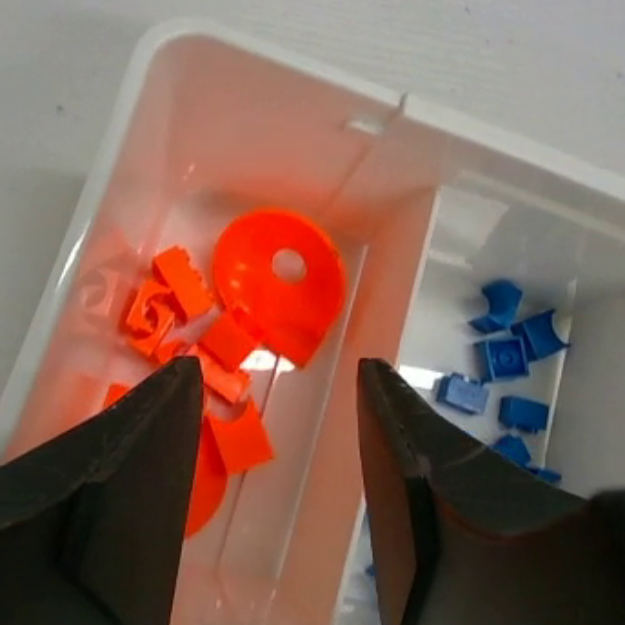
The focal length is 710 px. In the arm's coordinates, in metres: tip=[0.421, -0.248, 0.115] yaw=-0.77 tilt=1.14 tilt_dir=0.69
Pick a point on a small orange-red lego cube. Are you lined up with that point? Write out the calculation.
Small orange-red lego cube: pixel (242, 438)
Where the gripper would land if lowered straight down: (232, 408)
Error right in the image ≈ 0.003 m
Error up in the image ≈ -0.010 m
Image right, in the arm's axes = (cos(yaw), sin(yaw)) = (cos(-0.77), sin(-0.77)) = (0.718, -0.696)
Image up, in the arm's axes = (-sin(yaw), cos(yaw)) = (0.696, 0.718)
Move = error right × image right + error up × image up = 0.003 × (0.718, -0.696) + (-0.010) × (0.696, 0.718) = (-0.005, -0.009) m
Goal = tip + move = (0.421, -0.248) + (-0.005, -0.009) = (0.416, -0.257) m
Distance to move = √((-0.005)² + (-0.009)²) = 0.010 m
Lined up (within 0.02 m)? 0.010 < 0.02, so yes
